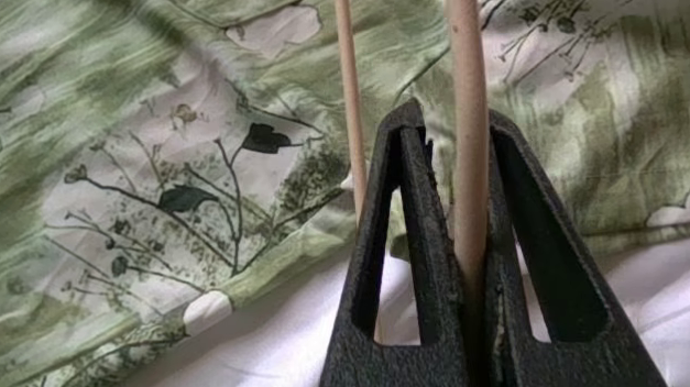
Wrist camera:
Along the viewing direction, how far away is point <166, 220>? In metres, please.
0.32
Tell me how far into the scene point <667, 278> sits, measured from the camera. In metres, please.
0.29
Is the separation between point <210, 308> and the camera under 0.14 meters? Write 1 for yes and 0 for no.
0
What's the range from the camera to point <58, 91>? In metres, please.
0.34
